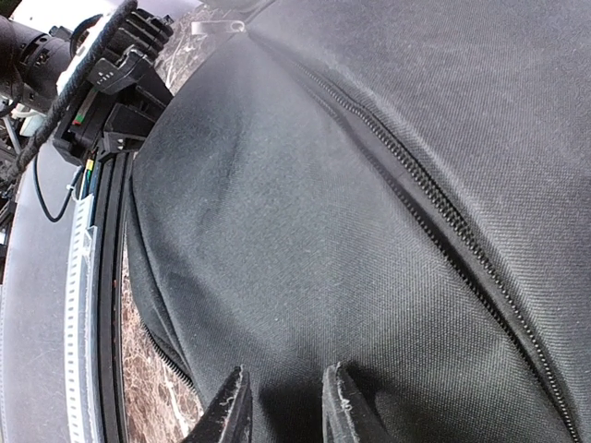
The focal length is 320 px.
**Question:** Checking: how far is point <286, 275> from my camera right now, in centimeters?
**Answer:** Roughly 11.6 cm.

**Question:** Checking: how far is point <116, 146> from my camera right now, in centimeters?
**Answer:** Roughly 21.2 cm.

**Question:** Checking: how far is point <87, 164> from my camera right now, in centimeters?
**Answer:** Roughly 39.2 cm.

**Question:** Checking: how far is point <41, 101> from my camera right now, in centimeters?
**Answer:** Roughly 16.6 cm.

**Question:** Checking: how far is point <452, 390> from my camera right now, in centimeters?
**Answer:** Roughly 7.5 cm.

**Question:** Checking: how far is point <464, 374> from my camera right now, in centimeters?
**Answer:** Roughly 7.4 cm.

